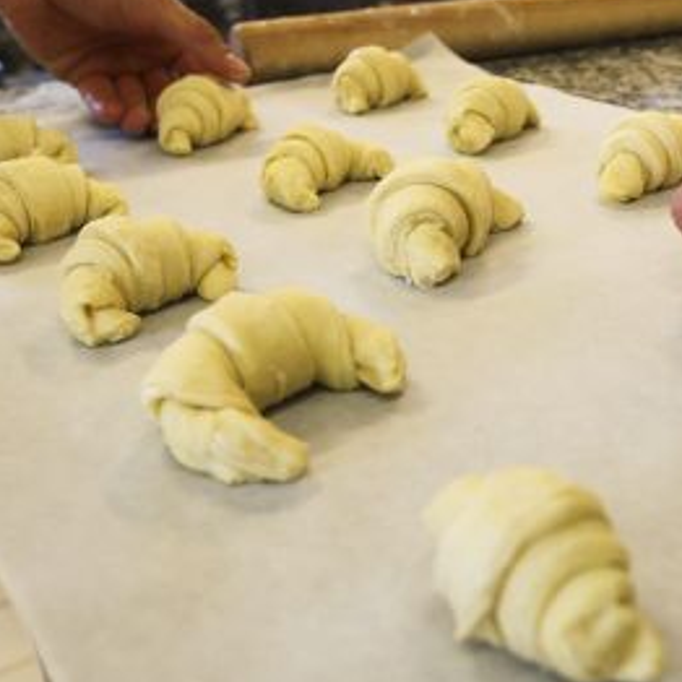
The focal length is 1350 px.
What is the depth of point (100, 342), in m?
0.55
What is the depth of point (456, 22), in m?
0.86
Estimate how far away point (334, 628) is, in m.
0.42
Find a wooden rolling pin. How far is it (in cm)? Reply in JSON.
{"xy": [498, 24], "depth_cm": 87.6}
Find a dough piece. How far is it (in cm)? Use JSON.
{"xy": [261, 378], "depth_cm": 50.2}
